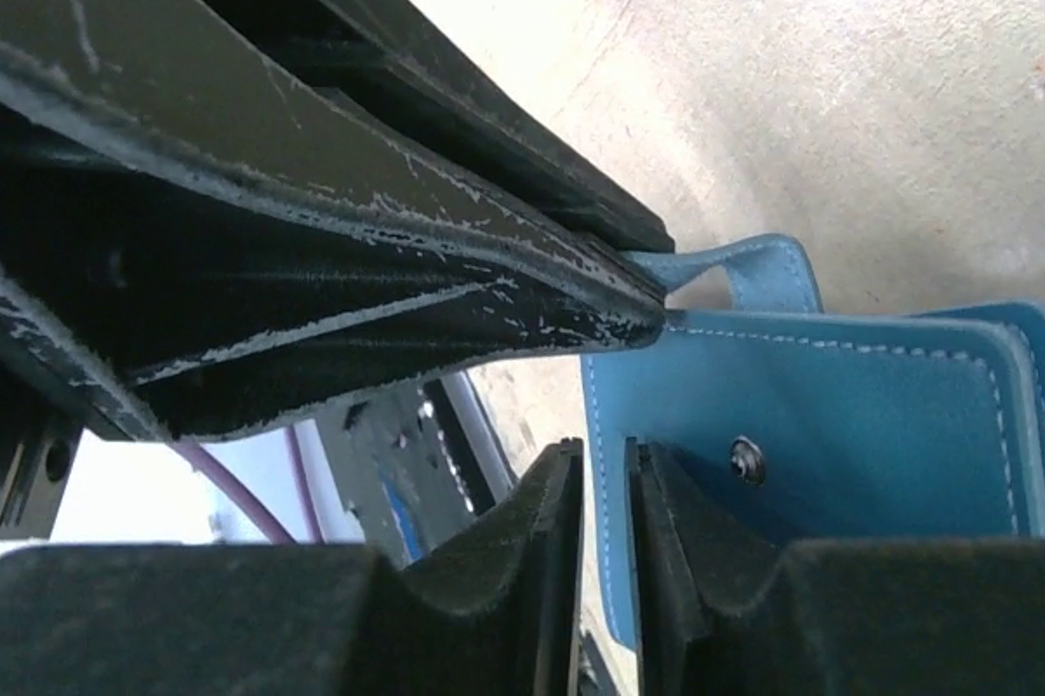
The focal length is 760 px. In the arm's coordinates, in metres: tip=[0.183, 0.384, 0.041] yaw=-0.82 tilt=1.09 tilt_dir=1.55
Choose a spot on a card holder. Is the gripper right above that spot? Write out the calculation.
Card holder: pixel (875, 418)
Where the gripper would land: (722, 445)
Gap right in the image ≈ 0.057 m
Gap up in the image ≈ 0.020 m
Image right, in the arm's axes = (cos(yaw), sin(yaw)) = (cos(-0.82), sin(-0.82)) = (0.682, -0.731)
Image up, in the arm's axes = (-sin(yaw), cos(yaw)) = (0.731, 0.682)
Move = gap right · image right + gap up · image up = 0.057 · (0.682, -0.731) + 0.020 · (0.731, 0.682) = (0.053, -0.028) m
New position = tip + move = (0.183, 0.384) + (0.053, -0.028) = (0.236, 0.356) m
Distance to move = √(0.053² + (-0.028)²) = 0.060 m
Lined up (within 0.02 m)? 0.060 ≥ 0.02, so no
